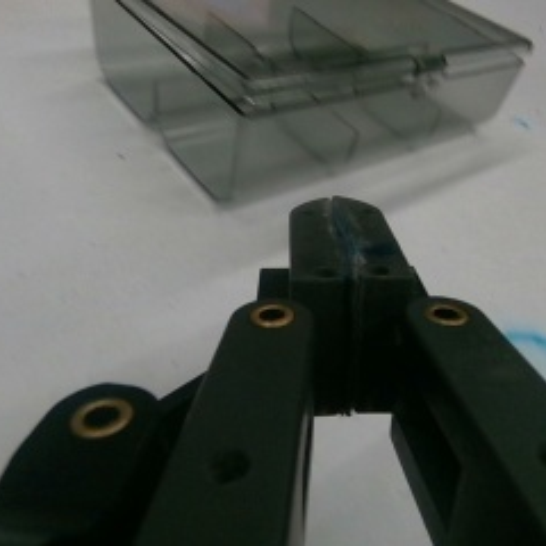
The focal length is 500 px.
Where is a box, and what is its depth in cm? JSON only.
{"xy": [283, 87], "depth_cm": 17.2}
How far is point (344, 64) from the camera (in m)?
0.189
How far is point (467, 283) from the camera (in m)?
0.199
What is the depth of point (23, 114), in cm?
21.1
